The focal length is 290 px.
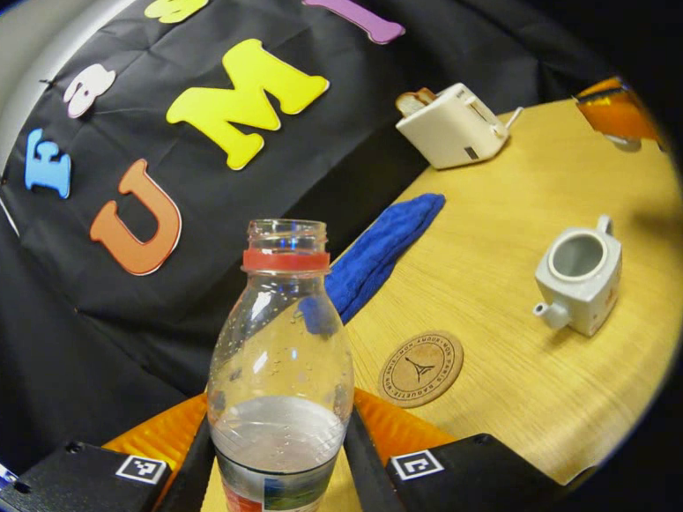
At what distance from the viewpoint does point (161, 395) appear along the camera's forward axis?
564mm

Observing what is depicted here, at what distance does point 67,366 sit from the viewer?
1.291 feet

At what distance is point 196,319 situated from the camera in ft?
2.054

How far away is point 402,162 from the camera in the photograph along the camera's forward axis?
634 mm

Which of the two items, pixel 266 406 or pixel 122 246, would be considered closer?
pixel 266 406

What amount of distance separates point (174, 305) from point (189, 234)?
0.212 meters

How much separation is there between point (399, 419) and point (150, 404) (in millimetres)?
774

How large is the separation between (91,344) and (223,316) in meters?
0.417

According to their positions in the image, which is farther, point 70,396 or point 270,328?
point 70,396

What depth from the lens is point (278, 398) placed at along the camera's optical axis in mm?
77

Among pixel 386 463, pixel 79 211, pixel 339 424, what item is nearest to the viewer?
pixel 386 463

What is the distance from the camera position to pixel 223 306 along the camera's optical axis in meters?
0.633

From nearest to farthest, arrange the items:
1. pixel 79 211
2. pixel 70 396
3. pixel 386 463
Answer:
pixel 386 463 → pixel 70 396 → pixel 79 211

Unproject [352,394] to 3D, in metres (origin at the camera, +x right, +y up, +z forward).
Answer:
(0.006, -0.059, 0.095)

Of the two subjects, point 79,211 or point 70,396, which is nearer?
point 70,396

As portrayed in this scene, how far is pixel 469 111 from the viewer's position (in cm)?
40.6

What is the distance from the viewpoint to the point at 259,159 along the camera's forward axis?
57.4 cm

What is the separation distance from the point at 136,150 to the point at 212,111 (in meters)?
0.237

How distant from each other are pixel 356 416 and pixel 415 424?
0.025 meters

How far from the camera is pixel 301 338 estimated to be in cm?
8.5

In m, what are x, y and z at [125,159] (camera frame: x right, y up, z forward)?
(-0.543, 0.309, 0.528)

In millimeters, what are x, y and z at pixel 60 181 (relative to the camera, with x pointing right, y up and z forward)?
(-838, 294, 498)

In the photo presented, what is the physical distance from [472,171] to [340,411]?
0.546 metres
